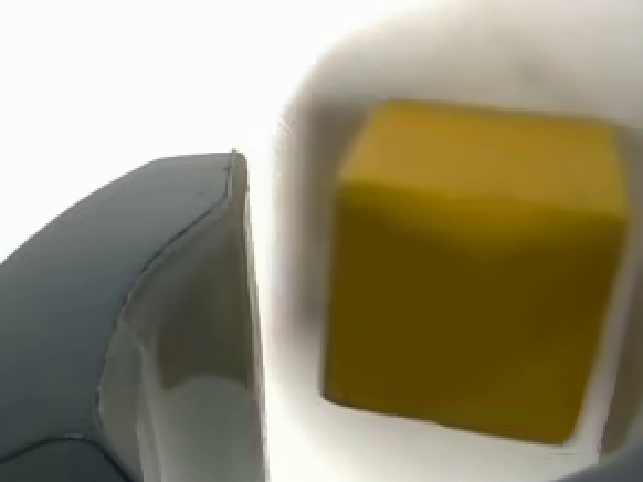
Q1. From where this photo was taken, how far away is the point at column 566, row 343? Measure in meters. Round it. Leave out the unit.
A1. 0.12

Q2. Tell me the distance from the viewpoint to the point at column 29, row 131. Measure in meters. Round it. Leave out the unit.
A2. 0.18

Q3. Is the point at column 412, row 445 nearer the camera than the point at column 87, row 427 is?
A3. No

Q4. Say the depth of the point at column 359, row 111. Measure in meters. Round it. Leave out the unit.
A4. 0.16

Q5. Report the depth value at the point at column 500, row 76. Measure in meters. Round it. Leave out the unit.
A5. 0.15

Q6. How far back from the lens is the point at column 608, row 111? Measure in meters. Round it. Leave out the unit.
A6. 0.15

